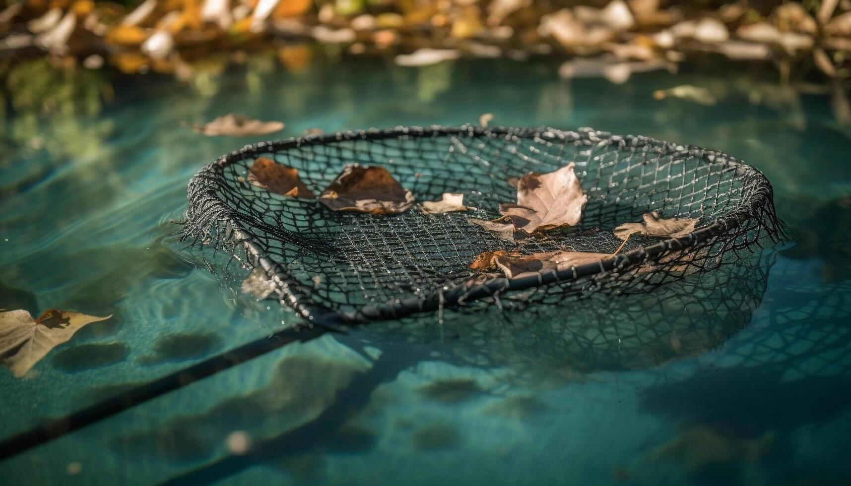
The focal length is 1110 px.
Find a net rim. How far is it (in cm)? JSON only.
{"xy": [494, 282], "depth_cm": 69.7}
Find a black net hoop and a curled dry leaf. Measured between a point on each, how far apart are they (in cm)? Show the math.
Black net hoop: at (446, 241), depth ~ 84.2 cm
Curled dry leaf: at (534, 261), depth ~ 77.9 cm
Offset in the image plane ~ 6.2 cm
Depth offset = 84.2 - 77.9 = 6.3 cm
Straight-line distance = sqrt(offset in the image plane**2 + depth offset**2) = sqrt(6.2**2 + 6.3**2) = 8.8 cm
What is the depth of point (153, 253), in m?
0.874
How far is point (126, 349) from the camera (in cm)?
75.6
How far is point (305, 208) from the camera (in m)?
0.898
